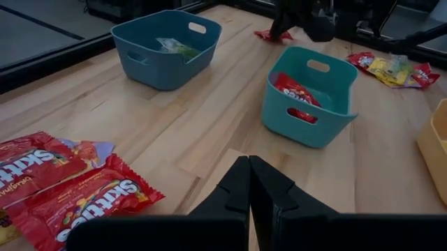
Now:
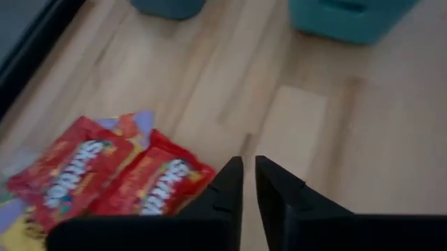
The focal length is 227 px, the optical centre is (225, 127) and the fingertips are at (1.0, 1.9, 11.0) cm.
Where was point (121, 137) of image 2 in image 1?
[77, 156]
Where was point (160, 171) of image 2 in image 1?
[110, 186]
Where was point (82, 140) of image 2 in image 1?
[34, 148]
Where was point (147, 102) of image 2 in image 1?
[111, 138]
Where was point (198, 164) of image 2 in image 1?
[147, 188]
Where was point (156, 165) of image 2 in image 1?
[107, 181]
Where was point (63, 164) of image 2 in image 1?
[2, 162]
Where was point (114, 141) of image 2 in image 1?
[69, 156]
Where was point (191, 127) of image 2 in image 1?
[148, 163]
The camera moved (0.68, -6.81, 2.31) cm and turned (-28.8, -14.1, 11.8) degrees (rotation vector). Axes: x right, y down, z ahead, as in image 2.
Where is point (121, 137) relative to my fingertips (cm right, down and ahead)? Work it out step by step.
Match in image 1: (77, 156)
Lens distortion: small
Corrected for the turn = (77, 156) rotated by (28.8, 14.1, -11.8) degrees = (141, 64)
Shift in y = 64 - 137 = -73 px
Pixels from centre = 64 - 127 = -63 px
Depth = (focal length · move down - pixels from centre · move ahead) / shift = (227 · (-6.81) - (-63) · 2.31) / (-73) = (-1545.87 - (-145.53)) / (-73) = -1400.34 / (-73) = 19.2 cm
Right of the camera = (x - centre x) · depth / focal length = (121 - 225) · 19.2 / 227 = -8.8 cm
Down from the camera = (y - centre y) · depth / focal length = (137 - 127) · 19.2 / 227 = 0.8 cm
From the fingertips = (right, down, depth) - fingertips = (-8.8, 0.8, 19.2) - (1.0, 1.9, 11.0) = (-9.8, -1.1, 8.2) cm
Between the fingers? no
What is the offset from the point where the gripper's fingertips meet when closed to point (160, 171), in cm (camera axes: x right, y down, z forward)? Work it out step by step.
Match in image 1: (110, 186)
Lens distortion: small
Corrected for the turn = (110, 186) rotated by (28.8, 14.1, -11.8) degrees = (177, 84)
Shift in y = 84 - 171 = -87 px
Pixels from centre = 84 - 127 = -43 px
Depth = (focal length · move down - pixels from centre · move ahead) / shift = (227 · (-6.81) - (-43) · 2.31) / (-87) = (-1545.87 - (-99.33)) / (-87) = -1446.54 / (-87) = 16.6 cm
Right of the camera = (x - centre x) · depth / focal length = (160 - 225) · 16.6 / 227 = -4.8 cm
Down from the camera = (y - centre y) · depth / focal length = (171 - 127) · 16.6 / 227 = 3.2 cm
From the fingertips = (right, down, depth) - fingertips = (-4.8, 3.2, 16.6) - (1.0, 1.9, 11.0) = (-5.8, 1.3, 5.6) cm
Between the fingers? no
